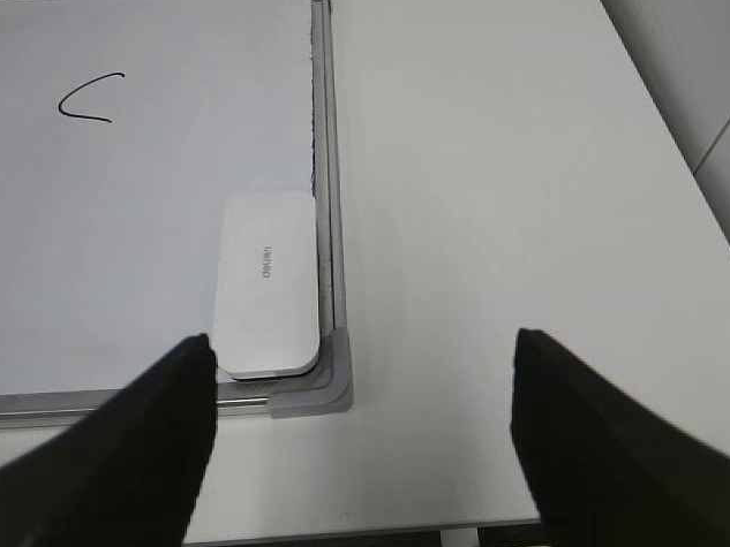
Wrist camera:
Camera distance of the eraser @ column 266, row 283 (centimetres)?
It's roughly 35.2 cm from the lens.
Camera distance of the surface at column 163, row 249 (centimetres)?
It's roughly 39.0 cm from the lens.
Camera distance of the surface at column 382, row 448 (centimetres)?
It's roughly 32.0 cm from the lens.
Camera distance of the surface at column 377, row 134 (centimetres)?
It's roughly 46.0 cm from the lens.
Camera distance of the surface at column 542, row 432 (centimetres)?
It's roughly 10.5 cm from the lens.
Camera distance of the surface at column 49, row 325 (centimetres)?
It's roughly 35.6 cm from the lens.
